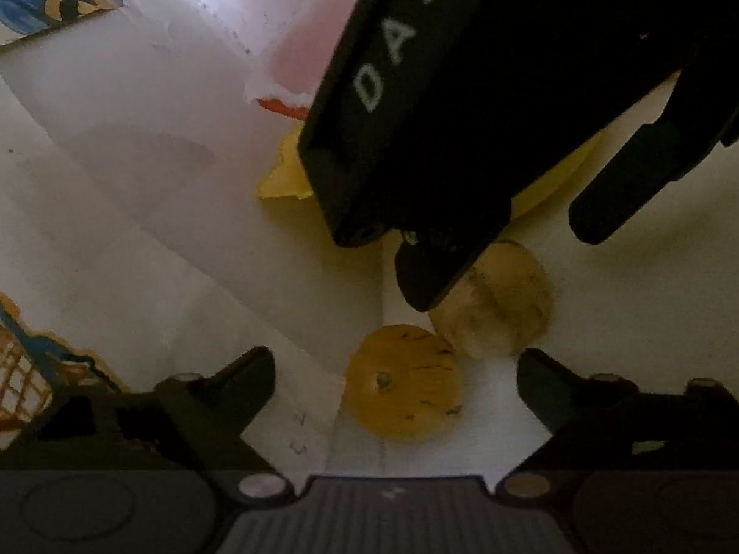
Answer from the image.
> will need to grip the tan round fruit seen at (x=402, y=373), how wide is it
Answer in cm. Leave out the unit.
4.5
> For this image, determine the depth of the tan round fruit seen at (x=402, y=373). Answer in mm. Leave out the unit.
162
